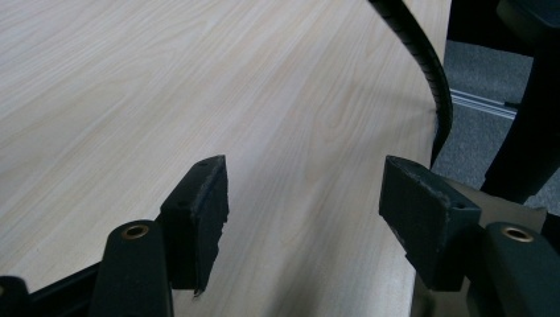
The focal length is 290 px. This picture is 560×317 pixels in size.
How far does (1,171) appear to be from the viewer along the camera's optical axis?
0.18 m

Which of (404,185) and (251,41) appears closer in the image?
(404,185)

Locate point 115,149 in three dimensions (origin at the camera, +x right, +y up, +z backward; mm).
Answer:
(-111, 6, -192)

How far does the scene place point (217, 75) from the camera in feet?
0.80

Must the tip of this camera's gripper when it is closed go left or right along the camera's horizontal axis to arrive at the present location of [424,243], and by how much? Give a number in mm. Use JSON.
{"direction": "right", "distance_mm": 30}

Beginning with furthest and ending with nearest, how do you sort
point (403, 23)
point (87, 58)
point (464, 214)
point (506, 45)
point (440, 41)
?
1. point (506, 45)
2. point (440, 41)
3. point (87, 58)
4. point (403, 23)
5. point (464, 214)

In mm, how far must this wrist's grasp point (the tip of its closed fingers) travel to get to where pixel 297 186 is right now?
65

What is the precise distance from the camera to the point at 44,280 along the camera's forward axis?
0.14 metres

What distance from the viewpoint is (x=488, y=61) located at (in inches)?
52.31

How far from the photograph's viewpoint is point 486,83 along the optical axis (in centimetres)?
123.2

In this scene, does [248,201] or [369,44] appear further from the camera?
[369,44]

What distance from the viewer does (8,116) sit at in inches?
8.20

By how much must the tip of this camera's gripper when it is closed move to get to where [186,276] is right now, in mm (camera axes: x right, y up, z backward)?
(-33, -22, 42)

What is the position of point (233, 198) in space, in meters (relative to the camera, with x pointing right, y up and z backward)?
(-0.028, -0.024, -0.172)

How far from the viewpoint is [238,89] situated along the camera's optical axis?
0.764ft

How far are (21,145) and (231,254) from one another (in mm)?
166

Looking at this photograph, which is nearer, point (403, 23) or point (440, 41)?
point (403, 23)

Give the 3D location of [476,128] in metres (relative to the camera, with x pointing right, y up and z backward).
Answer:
(0.737, 0.113, -1.070)

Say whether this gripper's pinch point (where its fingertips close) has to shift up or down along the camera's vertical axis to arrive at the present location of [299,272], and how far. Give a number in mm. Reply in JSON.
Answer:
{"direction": "down", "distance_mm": 51}

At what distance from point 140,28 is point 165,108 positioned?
0.13 meters

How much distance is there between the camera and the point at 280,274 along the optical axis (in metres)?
0.15

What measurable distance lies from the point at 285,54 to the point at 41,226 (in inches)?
8.61

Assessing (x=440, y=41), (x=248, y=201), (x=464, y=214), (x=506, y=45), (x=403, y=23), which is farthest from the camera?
(x=506, y=45)

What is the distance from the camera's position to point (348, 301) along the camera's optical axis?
0.456 feet

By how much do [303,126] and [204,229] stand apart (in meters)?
0.15

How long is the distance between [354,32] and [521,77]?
4.621 ft

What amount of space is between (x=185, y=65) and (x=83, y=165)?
0.386 feet
